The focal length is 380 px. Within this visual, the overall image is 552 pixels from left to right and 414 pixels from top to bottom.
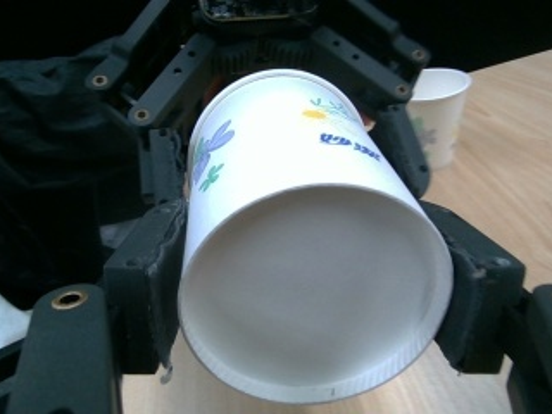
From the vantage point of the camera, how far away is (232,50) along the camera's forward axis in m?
0.154

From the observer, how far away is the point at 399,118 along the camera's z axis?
0.485ft

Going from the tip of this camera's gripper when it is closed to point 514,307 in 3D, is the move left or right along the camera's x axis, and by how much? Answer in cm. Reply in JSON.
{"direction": "right", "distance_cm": 3.9}

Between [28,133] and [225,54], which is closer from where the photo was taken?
[225,54]

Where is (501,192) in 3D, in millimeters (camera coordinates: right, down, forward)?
(194, -13, 328)

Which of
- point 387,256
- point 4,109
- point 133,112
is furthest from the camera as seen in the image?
point 4,109

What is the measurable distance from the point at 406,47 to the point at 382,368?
0.131 m

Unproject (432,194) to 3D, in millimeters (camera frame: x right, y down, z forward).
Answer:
(142, -12, 346)

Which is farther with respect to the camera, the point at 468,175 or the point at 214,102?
the point at 468,175

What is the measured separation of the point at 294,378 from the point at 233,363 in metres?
0.013

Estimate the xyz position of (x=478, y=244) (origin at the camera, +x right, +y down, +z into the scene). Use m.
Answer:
(0.041, 0.008, 0.077)

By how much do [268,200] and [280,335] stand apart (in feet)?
0.095

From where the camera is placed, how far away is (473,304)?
0.234ft

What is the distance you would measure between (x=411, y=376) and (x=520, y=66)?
483 millimetres

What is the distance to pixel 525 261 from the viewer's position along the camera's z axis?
10.52 inches

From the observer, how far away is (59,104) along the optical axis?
0.281m

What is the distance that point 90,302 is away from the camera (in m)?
0.064

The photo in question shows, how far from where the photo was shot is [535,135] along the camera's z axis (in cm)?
38.3

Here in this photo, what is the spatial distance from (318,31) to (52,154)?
0.248 meters

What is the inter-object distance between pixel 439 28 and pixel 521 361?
0.919 meters

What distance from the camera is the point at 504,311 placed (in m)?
0.072

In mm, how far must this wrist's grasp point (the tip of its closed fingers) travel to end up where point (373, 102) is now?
76

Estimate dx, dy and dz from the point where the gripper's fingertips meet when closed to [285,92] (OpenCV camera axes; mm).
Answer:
(-3, -36, -16)

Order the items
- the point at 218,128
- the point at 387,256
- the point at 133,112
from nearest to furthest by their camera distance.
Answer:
1. the point at 387,256
2. the point at 218,128
3. the point at 133,112

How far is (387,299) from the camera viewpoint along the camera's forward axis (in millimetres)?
75

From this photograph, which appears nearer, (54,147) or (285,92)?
(285,92)

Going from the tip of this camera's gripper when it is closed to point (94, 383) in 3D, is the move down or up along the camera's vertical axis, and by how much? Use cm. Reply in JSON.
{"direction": "down", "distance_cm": 1.7}
